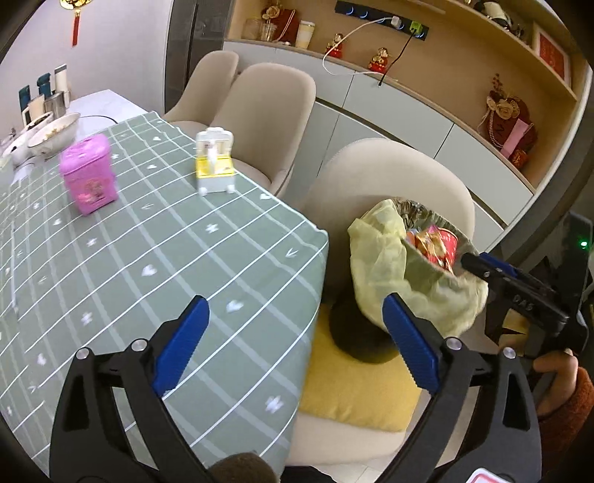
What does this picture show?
A dining area seen from a gripper camera, with a cloth-covered table, beige chairs and a lined bin held up near a second handheld gripper.
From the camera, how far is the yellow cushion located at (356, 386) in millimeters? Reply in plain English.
Roughly 376 millimetres from the viewpoint.
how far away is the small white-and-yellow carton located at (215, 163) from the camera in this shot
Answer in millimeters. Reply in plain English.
Depth: 295 millimetres.
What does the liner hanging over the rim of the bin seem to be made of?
Thin plastic
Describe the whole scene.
A table with a green checked cloth fills the left side, holding a pink container, a small white-and-yellow item, a bowl and some bottles. Beige chairs stand beside it, one with a yellow cushion, and a bin with a pale yellow liner and colourful wrappers is in front of that chair. Behind are white cabinets and wooden shelves with red ornaments and a power strip, while a person's hand holds a black gripper device at the right.
